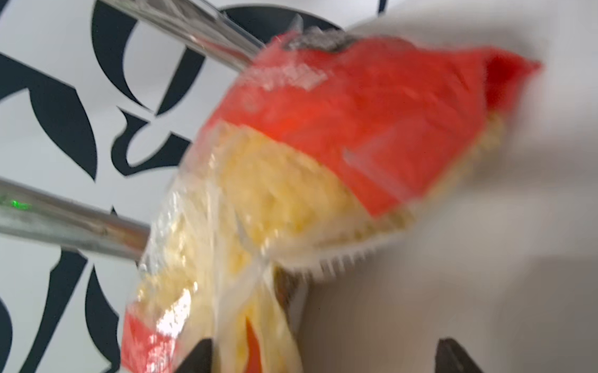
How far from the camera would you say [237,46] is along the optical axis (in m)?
0.297

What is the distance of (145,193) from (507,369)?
44.7 centimetres

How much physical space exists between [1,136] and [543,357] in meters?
0.487

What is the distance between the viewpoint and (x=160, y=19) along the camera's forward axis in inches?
10.73

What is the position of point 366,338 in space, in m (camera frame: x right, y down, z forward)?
(0.028, 0.058, 0.149)

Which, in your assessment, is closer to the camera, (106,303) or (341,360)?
(341,360)

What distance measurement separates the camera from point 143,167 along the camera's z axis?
0.467 metres

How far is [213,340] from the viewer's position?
9.7 cm

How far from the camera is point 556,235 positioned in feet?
0.334

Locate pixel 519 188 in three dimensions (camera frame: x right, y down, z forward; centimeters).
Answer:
(7.5, 0.1, 11.5)

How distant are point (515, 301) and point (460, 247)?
0.081ft

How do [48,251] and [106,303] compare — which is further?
[106,303]

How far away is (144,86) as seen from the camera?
0.462 meters

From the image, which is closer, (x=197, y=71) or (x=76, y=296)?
(x=76, y=296)

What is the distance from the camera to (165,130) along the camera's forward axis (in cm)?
47.8

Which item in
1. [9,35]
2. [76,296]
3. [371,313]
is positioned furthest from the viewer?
[76,296]

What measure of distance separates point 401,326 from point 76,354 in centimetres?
43.8

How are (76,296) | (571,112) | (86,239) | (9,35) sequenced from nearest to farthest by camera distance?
(571,112), (86,239), (9,35), (76,296)

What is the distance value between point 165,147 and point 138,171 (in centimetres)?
4.2

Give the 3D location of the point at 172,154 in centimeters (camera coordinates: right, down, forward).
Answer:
(-16.3, -4.2, 48.4)

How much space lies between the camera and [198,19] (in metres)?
0.280

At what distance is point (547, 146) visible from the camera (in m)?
0.110

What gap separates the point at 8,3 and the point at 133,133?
0.560 feet
